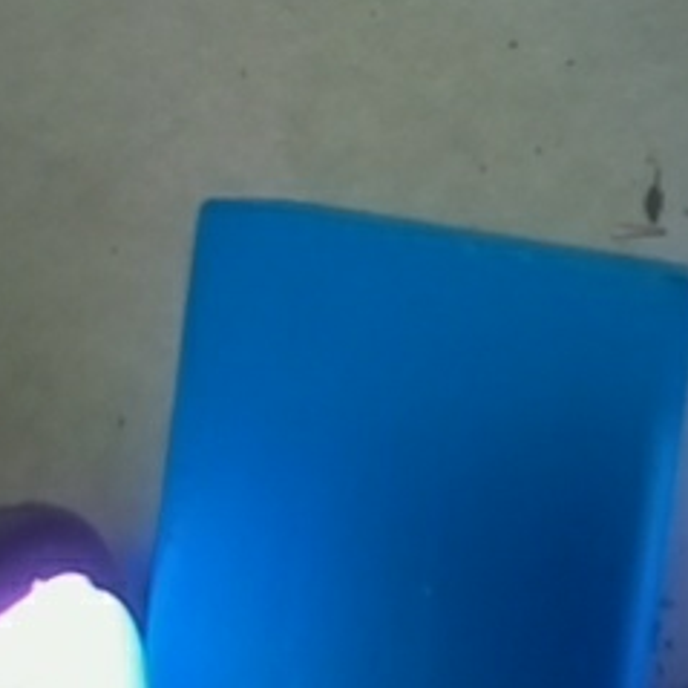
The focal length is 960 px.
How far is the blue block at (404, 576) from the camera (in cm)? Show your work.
True size ≈ 3.5 cm
Edges: (159, 544), (650, 609)
Size in pixels = √((650 - 159)² + (609 - 544)²) = 495 px
Depth = focal length · true size / size in pixels = 960 · 3.5 / 495 = 6.8 cm
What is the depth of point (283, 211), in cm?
6.7
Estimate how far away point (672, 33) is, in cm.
6.6
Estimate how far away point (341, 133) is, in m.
0.067
